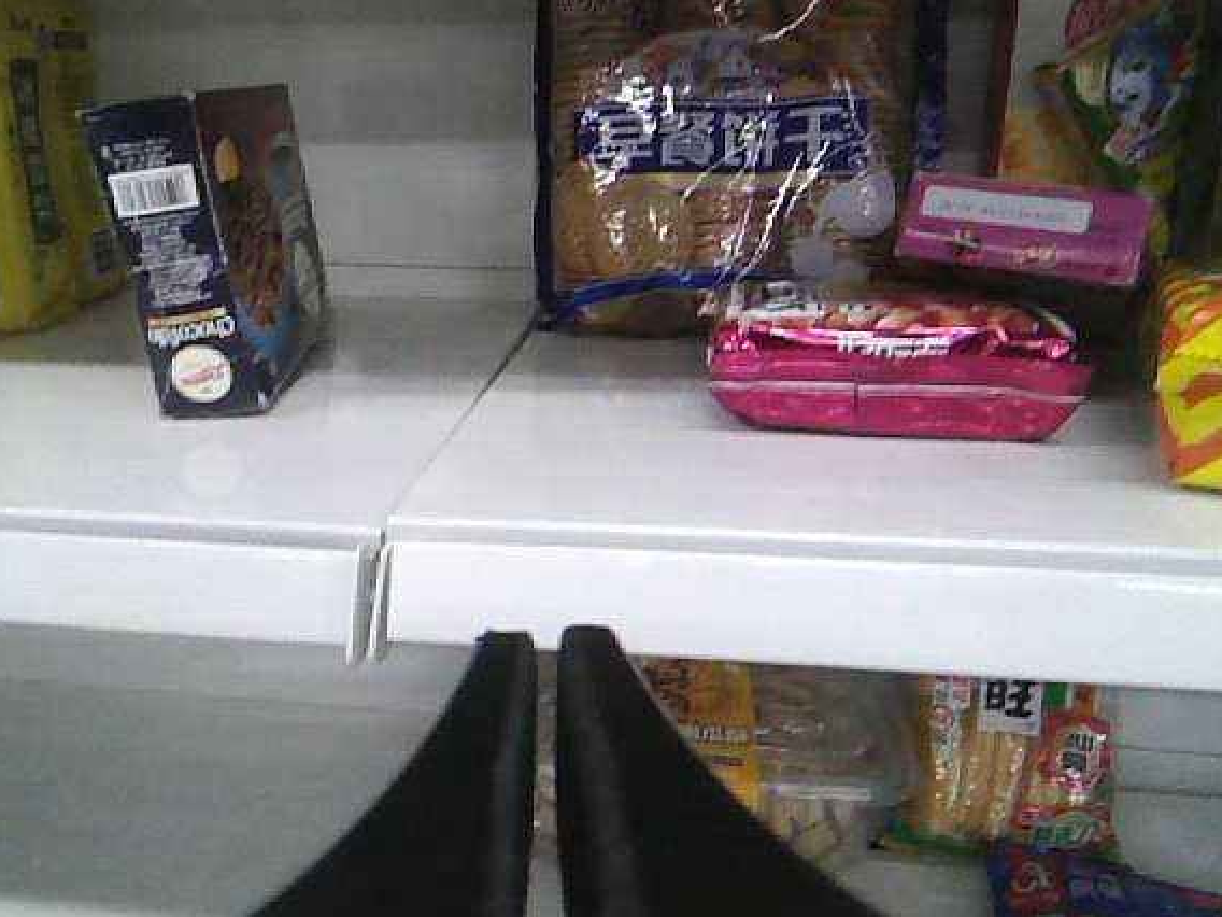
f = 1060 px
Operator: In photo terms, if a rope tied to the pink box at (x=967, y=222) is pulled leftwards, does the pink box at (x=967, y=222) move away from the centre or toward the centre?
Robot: toward the centre
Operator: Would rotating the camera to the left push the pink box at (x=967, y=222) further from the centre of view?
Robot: yes
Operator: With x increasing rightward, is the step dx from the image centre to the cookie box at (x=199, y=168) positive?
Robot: no
